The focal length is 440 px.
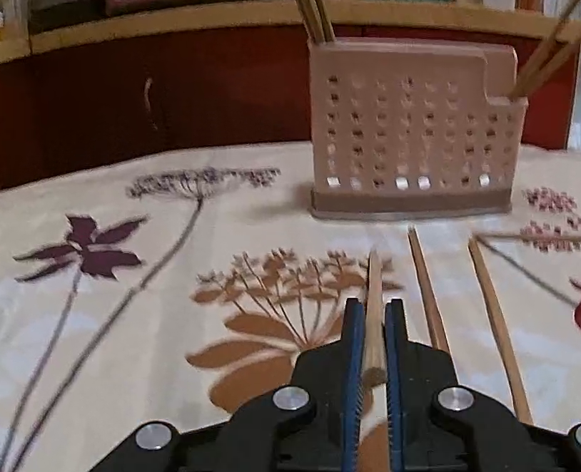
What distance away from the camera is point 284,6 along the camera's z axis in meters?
0.641

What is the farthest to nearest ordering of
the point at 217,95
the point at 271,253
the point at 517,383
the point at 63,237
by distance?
1. the point at 217,95
2. the point at 63,237
3. the point at 271,253
4. the point at 517,383

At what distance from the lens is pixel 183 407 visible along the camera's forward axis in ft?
0.679

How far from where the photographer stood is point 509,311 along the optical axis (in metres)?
0.250

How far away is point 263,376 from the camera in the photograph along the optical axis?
224mm

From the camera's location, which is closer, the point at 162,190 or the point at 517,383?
the point at 517,383

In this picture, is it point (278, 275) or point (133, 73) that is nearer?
point (278, 275)

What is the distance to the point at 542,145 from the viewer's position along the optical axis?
0.669 meters

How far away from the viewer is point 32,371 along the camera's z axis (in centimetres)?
22.7

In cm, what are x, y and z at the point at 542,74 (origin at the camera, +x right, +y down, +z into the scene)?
(20.3, -13.3, 30.0)

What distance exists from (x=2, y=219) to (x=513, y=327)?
1.622ft

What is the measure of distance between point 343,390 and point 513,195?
39.0 centimetres

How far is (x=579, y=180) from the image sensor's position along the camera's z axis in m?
0.425

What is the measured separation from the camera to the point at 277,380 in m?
0.221

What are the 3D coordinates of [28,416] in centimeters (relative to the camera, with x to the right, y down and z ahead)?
(-14.8, 9.9, 19.6)

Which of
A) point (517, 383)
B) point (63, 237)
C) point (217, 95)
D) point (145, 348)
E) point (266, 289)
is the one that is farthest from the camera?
point (217, 95)

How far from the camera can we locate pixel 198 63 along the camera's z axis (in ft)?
2.405

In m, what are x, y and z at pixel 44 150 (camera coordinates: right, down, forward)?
(-0.580, -0.183, 0.895)

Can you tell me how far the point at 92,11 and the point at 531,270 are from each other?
1.086m

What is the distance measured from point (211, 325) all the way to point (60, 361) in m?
0.100

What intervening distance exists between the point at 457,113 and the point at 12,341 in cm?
37.1

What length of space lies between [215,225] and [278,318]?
0.137m

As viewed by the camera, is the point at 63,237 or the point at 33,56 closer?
the point at 63,237
